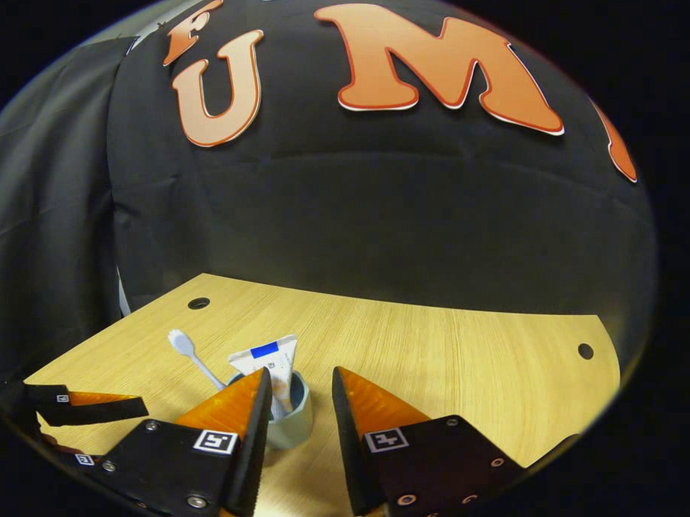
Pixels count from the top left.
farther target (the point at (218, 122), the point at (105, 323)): The point at (105, 323)
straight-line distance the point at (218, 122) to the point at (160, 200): 32 centimeters
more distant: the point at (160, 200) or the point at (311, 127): The point at (160, 200)
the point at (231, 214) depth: 49 centimeters
